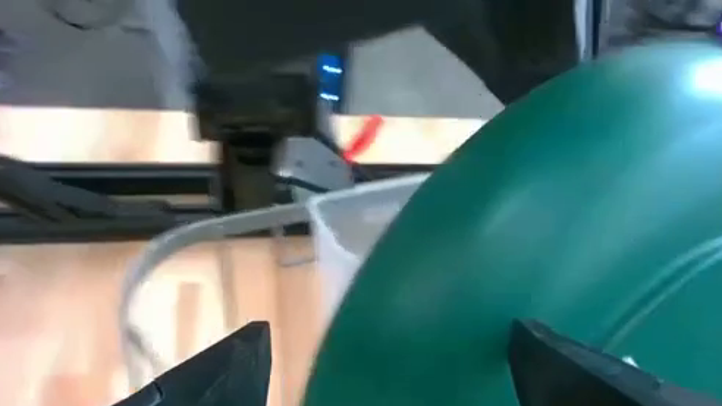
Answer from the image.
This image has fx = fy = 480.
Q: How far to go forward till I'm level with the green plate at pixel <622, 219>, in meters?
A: 0.014 meters
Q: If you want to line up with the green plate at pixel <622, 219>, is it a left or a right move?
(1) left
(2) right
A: 2
